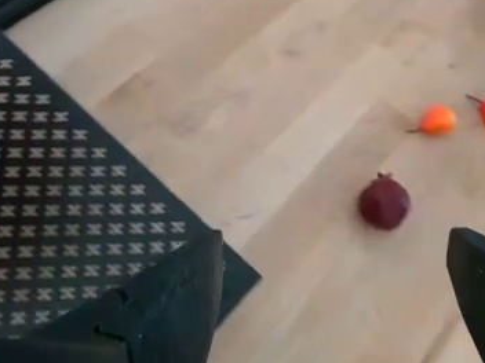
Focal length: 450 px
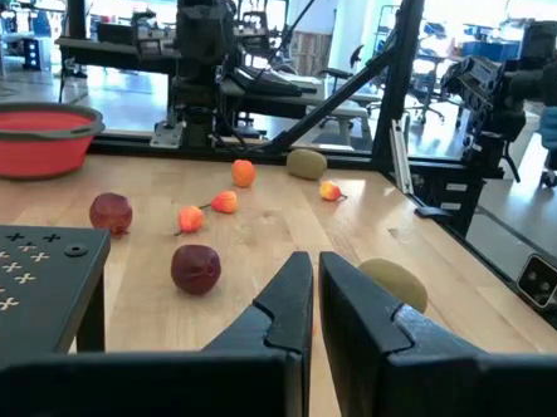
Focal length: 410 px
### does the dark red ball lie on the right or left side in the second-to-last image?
right

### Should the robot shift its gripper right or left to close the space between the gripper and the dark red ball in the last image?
left

